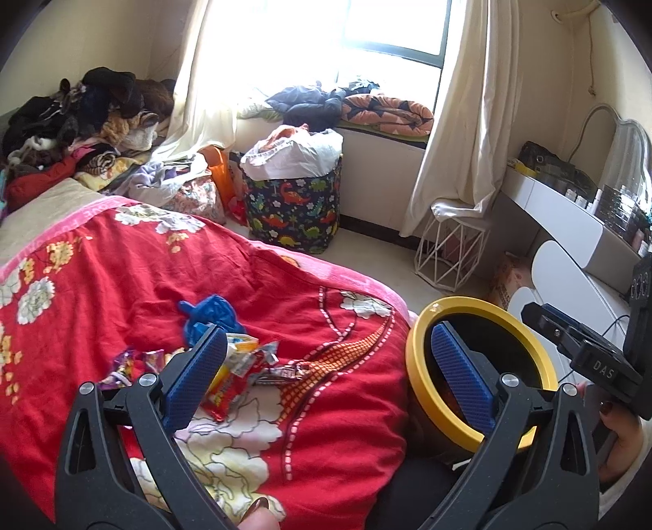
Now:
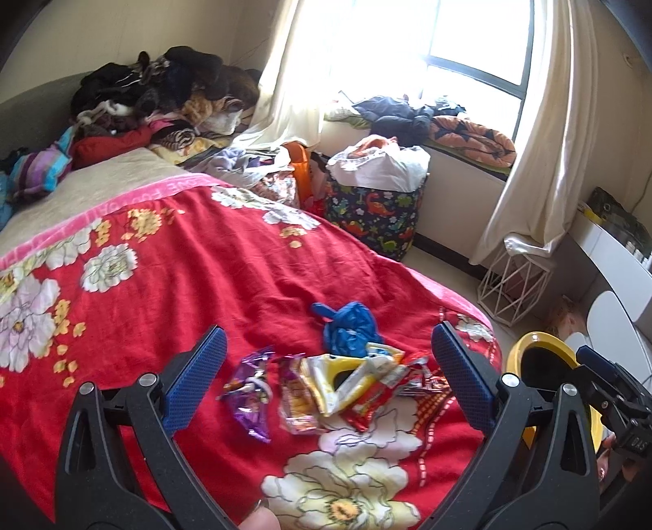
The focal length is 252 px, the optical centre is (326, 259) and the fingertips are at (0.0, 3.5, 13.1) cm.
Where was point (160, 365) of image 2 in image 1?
[67, 374]
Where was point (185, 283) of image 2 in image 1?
[84, 302]
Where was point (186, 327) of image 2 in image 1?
[81, 339]
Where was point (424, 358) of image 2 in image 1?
[274, 343]
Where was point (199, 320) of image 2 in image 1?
[92, 331]
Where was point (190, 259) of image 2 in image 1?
[90, 280]
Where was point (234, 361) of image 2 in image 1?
[110, 361]
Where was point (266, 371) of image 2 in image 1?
[126, 366]
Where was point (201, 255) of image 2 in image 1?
[97, 274]
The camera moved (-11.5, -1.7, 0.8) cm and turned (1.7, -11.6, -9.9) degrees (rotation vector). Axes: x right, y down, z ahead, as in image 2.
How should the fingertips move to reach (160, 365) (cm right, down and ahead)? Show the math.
In image 1: (67, 374)
Lens distortion: too large to triangulate
Estimated depth ≈ 18.4 cm
Right of the camera ≈ -15.7 cm
Down from the camera ≈ 10.0 cm
From the fingertips = (right, down, depth) − fingertips = (-15.7, 10.0, 18.4) − (0.0, 3.5, 13.1) = (-15.7, 6.5, 5.3) cm
Would closing now pinch that exact spot? no
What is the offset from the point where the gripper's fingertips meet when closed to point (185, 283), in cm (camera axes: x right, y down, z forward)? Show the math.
In image 1: (84, 302)
Lens distortion: too large to triangulate
Estimated depth ≈ 27.6 cm
Right of the camera ≈ -17.5 cm
Down from the camera ≈ 3.0 cm
From the fingertips = (right, down, depth) − fingertips = (-17.5, 3.0, 27.6) − (0.0, 3.5, 13.1) = (-17.5, -0.5, 14.5) cm
Would closing now pinch that exact spot? no
